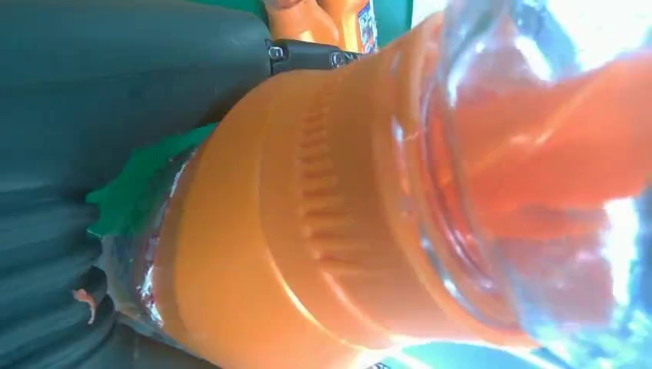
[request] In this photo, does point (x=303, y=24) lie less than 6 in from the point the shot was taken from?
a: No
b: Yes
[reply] a
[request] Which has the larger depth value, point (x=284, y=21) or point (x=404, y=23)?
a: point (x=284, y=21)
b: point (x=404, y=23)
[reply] b
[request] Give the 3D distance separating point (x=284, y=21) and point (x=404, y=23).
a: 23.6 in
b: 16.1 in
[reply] a
